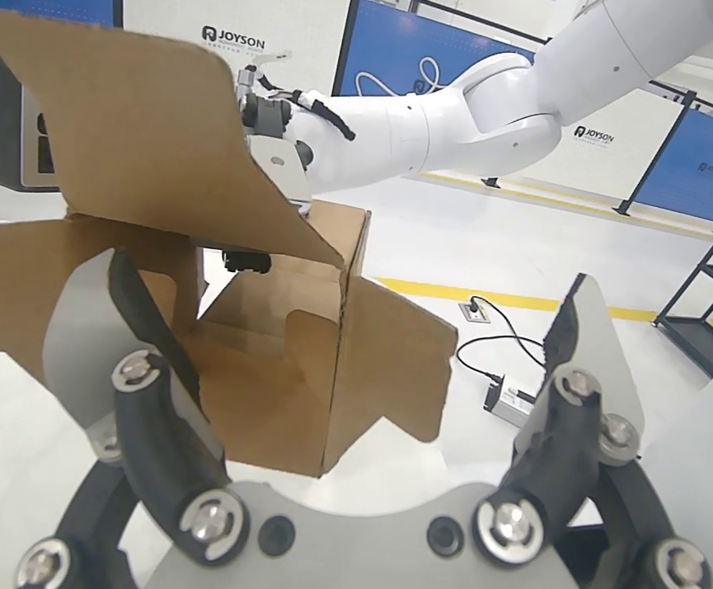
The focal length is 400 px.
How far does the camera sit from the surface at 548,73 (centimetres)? 36.4 cm
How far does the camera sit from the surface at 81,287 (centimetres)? 9.1 cm
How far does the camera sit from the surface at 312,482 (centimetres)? 38.4 cm
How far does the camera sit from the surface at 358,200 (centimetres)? 246.4 cm
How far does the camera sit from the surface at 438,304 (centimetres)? 175.4 cm
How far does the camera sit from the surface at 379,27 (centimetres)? 241.1 cm
